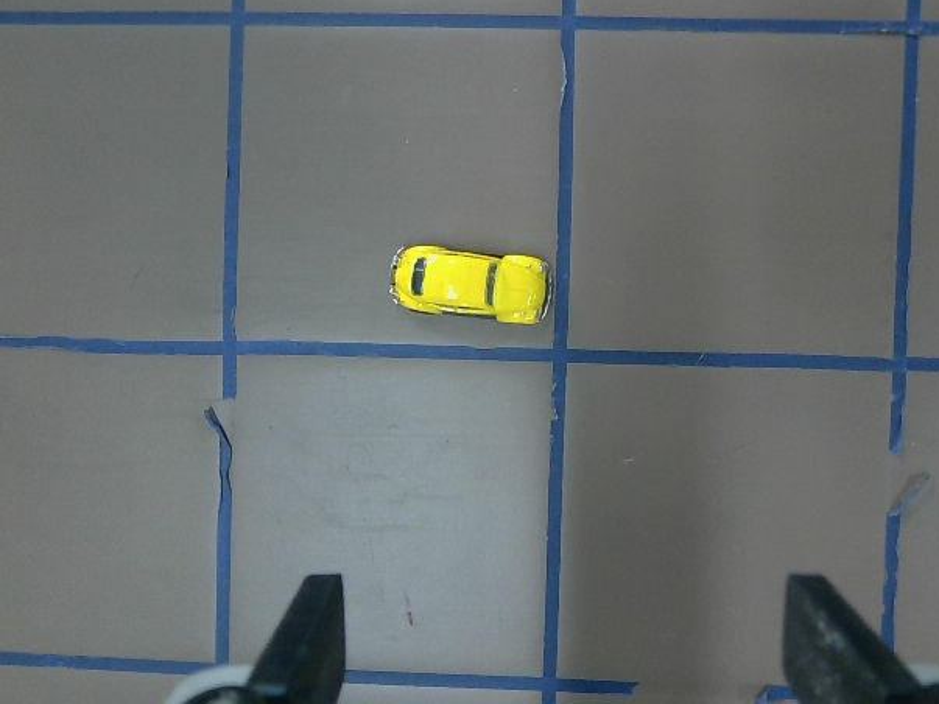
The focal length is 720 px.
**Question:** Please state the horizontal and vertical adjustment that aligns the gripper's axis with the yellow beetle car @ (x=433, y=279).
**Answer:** left: 0.061 metres, then up: 0.058 metres

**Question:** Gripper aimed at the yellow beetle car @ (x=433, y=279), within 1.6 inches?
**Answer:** no

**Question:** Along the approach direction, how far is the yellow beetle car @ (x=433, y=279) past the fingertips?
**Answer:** 0.347 metres

